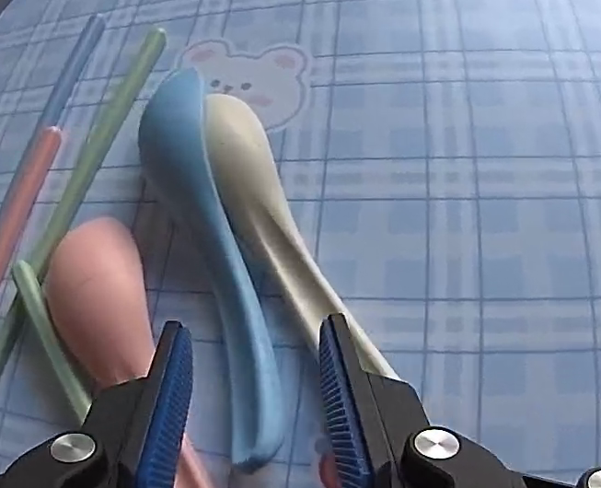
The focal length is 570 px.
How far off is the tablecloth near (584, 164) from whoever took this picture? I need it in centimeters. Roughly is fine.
around 17 centimeters
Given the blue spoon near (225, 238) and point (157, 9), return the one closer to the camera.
the blue spoon near (225, 238)
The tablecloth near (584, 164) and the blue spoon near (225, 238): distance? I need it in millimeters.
around 121 millimeters
